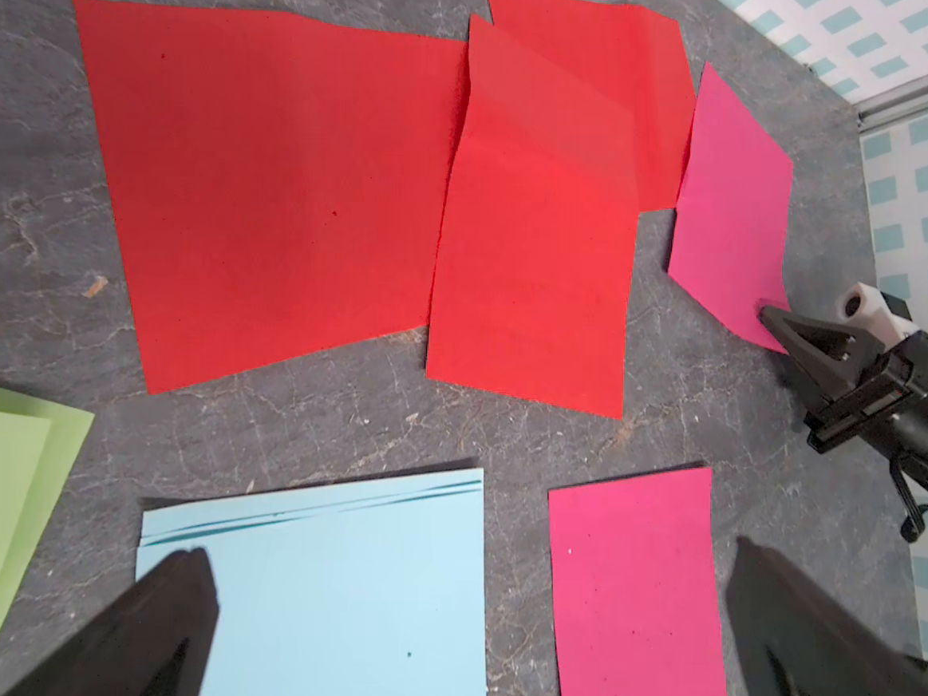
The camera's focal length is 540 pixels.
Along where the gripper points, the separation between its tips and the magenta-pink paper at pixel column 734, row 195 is 37.6 cm.
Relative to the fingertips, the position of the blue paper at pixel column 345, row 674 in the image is lower.
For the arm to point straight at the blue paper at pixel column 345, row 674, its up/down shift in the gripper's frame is 14.8 cm down.
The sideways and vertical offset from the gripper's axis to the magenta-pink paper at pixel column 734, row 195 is 23.2 cm right and 5.5 cm down.
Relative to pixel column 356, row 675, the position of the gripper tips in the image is higher.
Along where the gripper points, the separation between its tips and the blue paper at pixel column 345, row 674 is 6.7 cm.
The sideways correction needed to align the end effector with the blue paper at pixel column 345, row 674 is 4.8 cm left.
